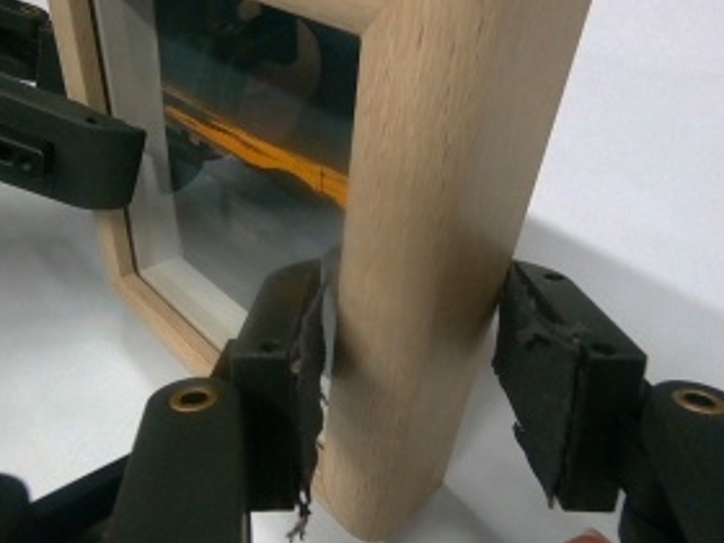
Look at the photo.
What depth does the camera see the surface at (376, 177) at? Answer: 72 mm.
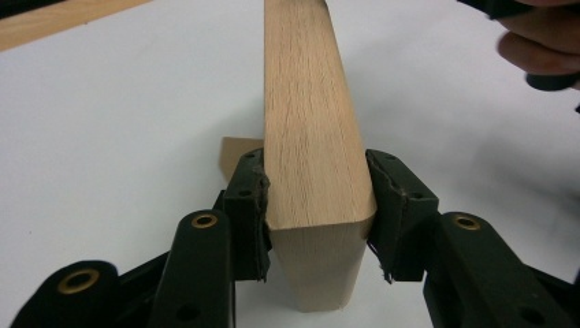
What depth does the camera see the surface at (81, 256) at? Answer: 177 mm.
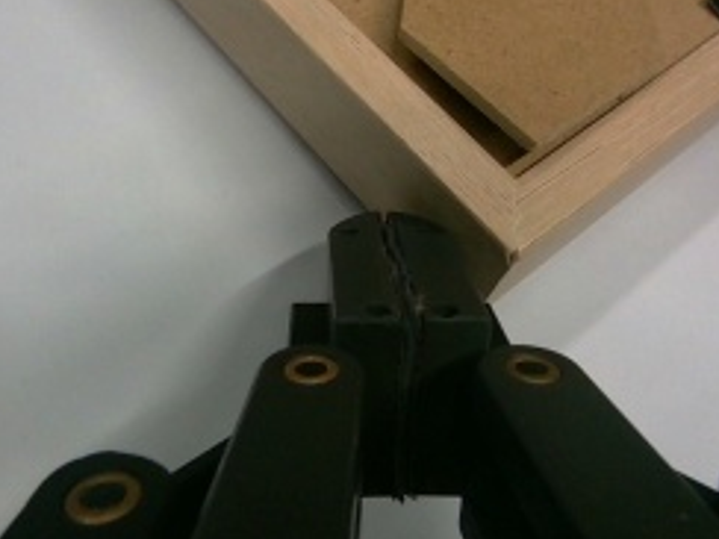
What depth does the camera see the surface at (110, 98) at? Answer: 127 mm.
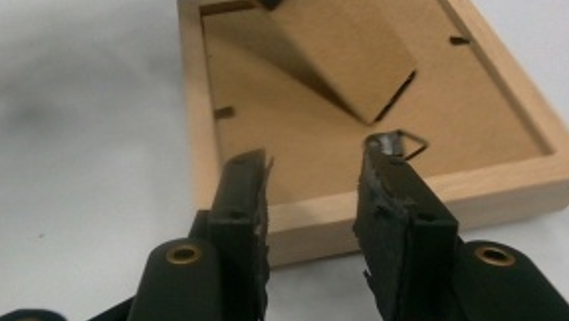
What depth does the camera see the surface at (560, 228) at? Answer: 155 mm.
